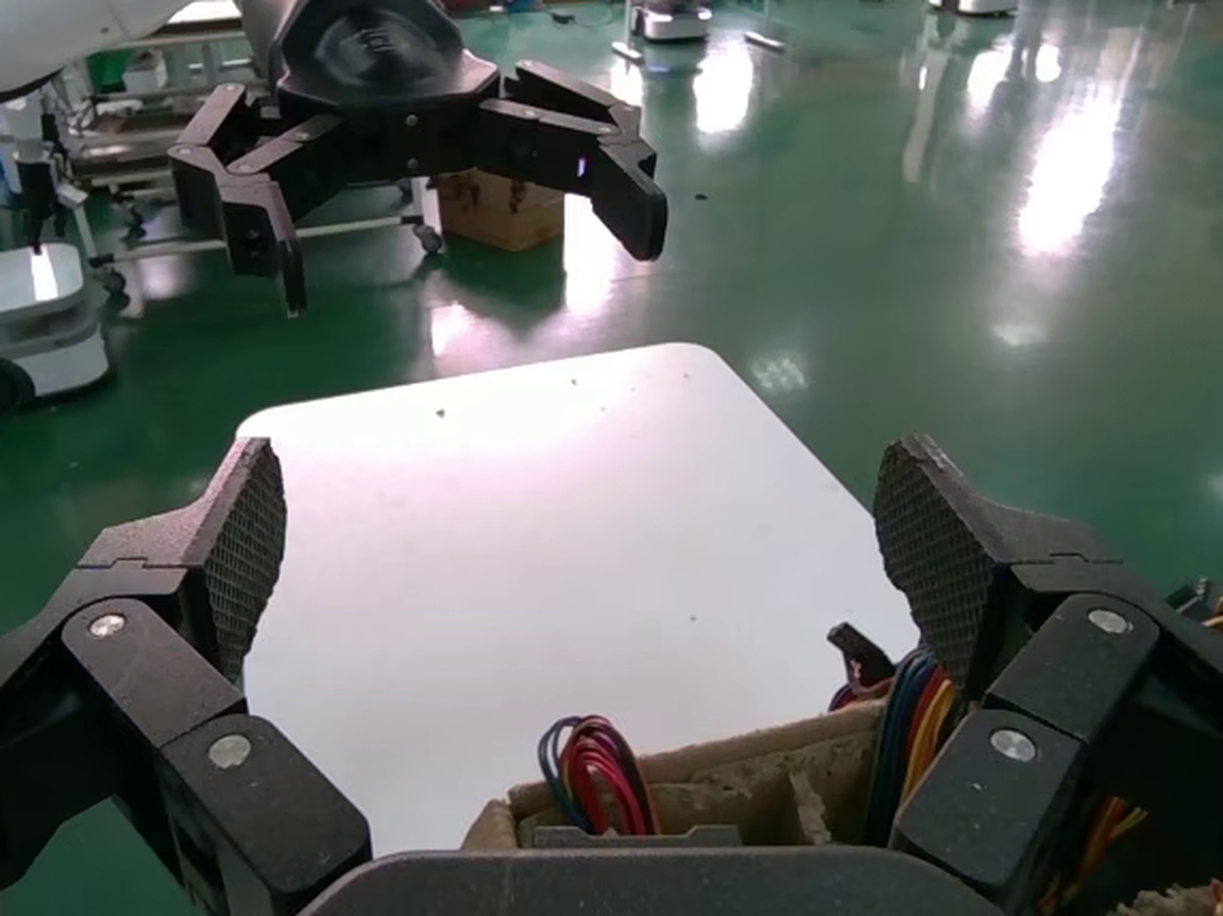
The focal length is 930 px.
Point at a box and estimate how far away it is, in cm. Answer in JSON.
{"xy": [506, 214], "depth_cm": 308.9}
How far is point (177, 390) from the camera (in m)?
2.47
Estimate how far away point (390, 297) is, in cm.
289.9
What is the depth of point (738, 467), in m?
0.93
